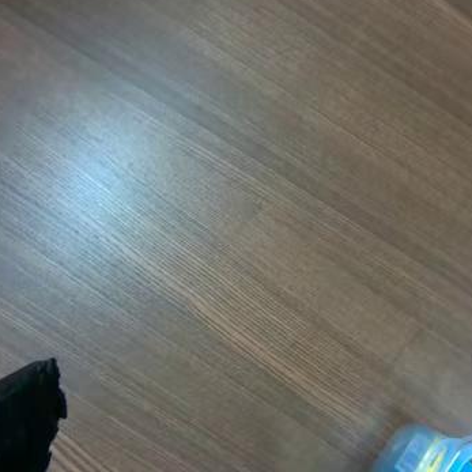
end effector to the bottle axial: 0.163 m
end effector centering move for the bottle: 0.114 m to the right, 0.238 m down
